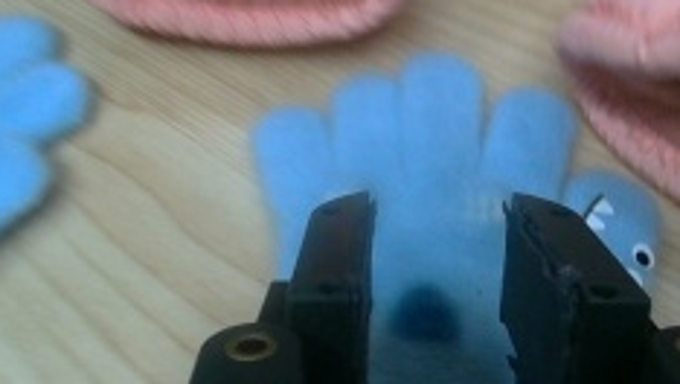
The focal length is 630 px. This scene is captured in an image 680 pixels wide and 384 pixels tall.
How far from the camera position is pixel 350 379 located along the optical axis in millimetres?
73

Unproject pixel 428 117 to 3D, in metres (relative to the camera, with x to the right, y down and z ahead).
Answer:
(0.021, -0.017, 0.147)

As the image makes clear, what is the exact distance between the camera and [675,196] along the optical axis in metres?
0.136

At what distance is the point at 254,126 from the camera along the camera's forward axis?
161 millimetres

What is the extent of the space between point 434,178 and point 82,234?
82mm

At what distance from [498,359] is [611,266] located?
26 millimetres

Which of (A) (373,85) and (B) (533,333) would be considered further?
(A) (373,85)

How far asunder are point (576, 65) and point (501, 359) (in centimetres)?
7.6

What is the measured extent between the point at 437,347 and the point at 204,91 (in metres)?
0.102

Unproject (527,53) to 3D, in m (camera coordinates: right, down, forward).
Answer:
(0.049, -0.036, 0.165)

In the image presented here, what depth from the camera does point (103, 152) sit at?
162 mm

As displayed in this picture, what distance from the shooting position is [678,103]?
128mm

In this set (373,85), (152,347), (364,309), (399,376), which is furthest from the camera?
(373,85)

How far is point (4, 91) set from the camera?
6.48 inches

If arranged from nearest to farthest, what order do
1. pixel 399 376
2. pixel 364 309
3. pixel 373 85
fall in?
pixel 364 309
pixel 399 376
pixel 373 85

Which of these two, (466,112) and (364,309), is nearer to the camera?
(364,309)

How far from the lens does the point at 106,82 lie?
17.5cm

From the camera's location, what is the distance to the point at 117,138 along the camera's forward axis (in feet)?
0.538

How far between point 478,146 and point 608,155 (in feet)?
0.107

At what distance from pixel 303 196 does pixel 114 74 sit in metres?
0.071

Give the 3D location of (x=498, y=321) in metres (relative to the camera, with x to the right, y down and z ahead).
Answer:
(0.025, 0.021, 0.098)

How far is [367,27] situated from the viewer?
0.156 metres
